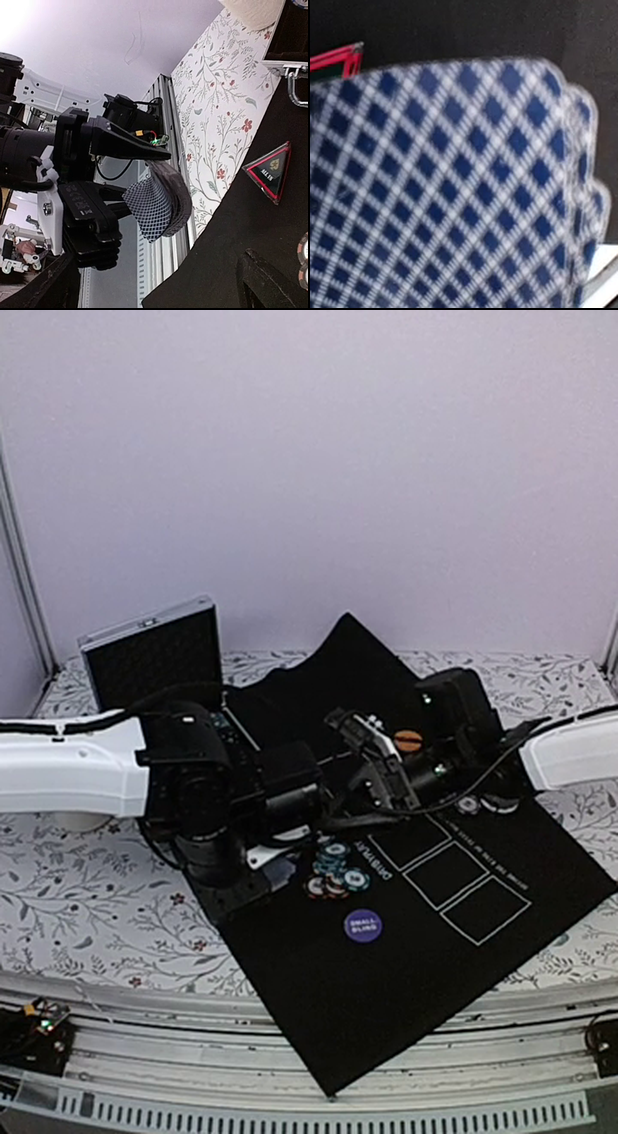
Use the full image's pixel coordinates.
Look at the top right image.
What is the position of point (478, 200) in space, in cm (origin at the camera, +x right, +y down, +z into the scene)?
(0.1, 0.5, 4.7)

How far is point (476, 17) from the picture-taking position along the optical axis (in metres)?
0.166

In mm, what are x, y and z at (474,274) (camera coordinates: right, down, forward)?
(1, 13, 50)

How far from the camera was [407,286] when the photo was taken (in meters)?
0.054

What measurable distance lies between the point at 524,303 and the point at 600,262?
164mm

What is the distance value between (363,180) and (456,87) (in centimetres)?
1.4

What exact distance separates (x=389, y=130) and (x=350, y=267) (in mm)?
18

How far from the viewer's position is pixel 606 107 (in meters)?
0.174

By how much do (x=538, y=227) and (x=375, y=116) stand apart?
20 millimetres

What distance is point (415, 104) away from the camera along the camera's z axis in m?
0.046

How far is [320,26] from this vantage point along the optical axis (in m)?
0.169

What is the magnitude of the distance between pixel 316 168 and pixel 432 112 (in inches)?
0.56

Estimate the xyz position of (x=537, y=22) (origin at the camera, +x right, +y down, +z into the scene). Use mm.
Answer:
(28, -48, 165)

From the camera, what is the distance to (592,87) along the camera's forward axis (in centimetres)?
17.2

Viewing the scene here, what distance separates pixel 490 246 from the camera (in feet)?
0.157

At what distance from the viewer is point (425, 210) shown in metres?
0.049

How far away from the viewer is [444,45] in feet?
0.557
